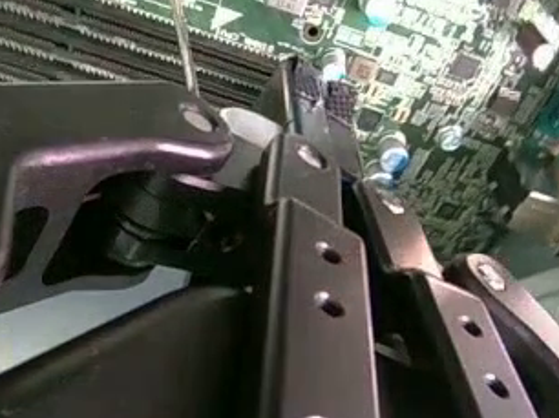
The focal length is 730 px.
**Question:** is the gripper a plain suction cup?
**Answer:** No, it has jointed, rigid fingers.

**Question:** The spot at pixel <349, 278> is how far from the camera? Tell me briefly.
**Answer:** Roughly 10.0 centimetres from the viewpoint.

**Question:** closer to camera: the spot at pixel <532, 199> or the spot at pixel <134, 261>? Tell me briefly.
**Answer:** The spot at pixel <134, 261>, I think.

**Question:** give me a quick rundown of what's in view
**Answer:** Dark, multi-jointed robot fingers with metal pins and holes fill most of the foreground. Behind them is a green circuit board with small chips, round silver-topped capacitors and a row of long dark slots at the upper left. A thin metal rod comes down from the top, and the right edge is blurry.

**Question:** Which lies at a shorter distance from the camera: the point at <183, 28> or the spot at pixel <119, 398>? Tell me briefly.
**Answer:** The spot at pixel <119, 398>.

**Question:** Find the distance between the point at <183, 28> and the spot at pixel <168, 313>. Tell me briefly.
**Answer:** 12.3 centimetres

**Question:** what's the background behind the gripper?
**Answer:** A green circuit board covered in small electronic components.

